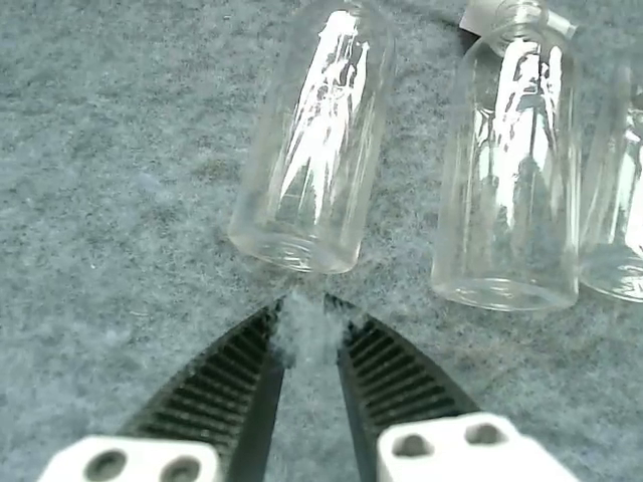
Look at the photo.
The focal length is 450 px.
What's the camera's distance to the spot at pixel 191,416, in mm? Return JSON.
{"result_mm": 88}
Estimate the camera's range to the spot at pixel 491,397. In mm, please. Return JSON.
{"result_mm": 149}
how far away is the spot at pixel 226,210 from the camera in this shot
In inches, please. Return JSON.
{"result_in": 6.8}
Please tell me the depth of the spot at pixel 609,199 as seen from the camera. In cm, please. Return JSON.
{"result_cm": 16.8}
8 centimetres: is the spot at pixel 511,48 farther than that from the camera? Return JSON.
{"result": true}
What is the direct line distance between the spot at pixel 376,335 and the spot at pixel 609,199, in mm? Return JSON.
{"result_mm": 113}
